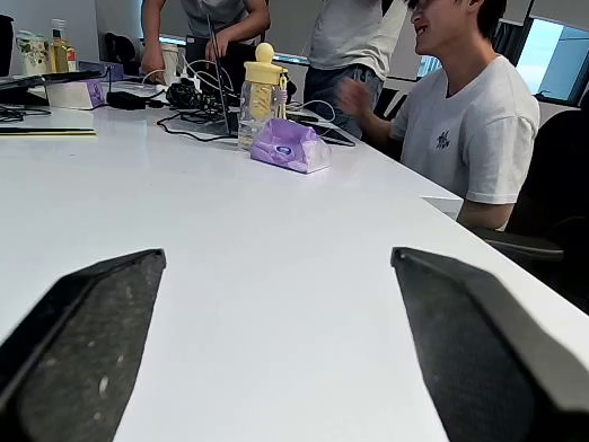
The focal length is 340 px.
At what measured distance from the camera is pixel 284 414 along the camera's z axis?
0.557 ft

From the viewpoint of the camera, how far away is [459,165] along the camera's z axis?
2.601ft

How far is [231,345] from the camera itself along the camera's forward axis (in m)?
0.206

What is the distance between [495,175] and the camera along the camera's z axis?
71.1 centimetres

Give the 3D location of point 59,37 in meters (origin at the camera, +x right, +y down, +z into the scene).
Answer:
(-0.660, -0.514, 0.978)

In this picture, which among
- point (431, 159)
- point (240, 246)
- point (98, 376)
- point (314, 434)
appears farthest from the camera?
point (431, 159)

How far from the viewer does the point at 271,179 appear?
0.535 m

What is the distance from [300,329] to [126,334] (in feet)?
0.539

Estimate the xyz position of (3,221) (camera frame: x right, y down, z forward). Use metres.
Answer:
(-0.249, 0.001, 0.291)

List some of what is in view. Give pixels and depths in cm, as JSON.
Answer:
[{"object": "bottle", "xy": [260, 93], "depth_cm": 63.3}]

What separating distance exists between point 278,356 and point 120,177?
335 millimetres

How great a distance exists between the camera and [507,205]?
72.3 centimetres

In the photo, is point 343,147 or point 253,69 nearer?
point 253,69

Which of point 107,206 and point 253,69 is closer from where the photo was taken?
point 107,206

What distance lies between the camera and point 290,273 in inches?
11.48

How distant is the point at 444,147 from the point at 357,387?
29.01 inches

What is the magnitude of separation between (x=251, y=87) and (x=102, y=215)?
15.71 inches

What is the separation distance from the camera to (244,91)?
643 mm
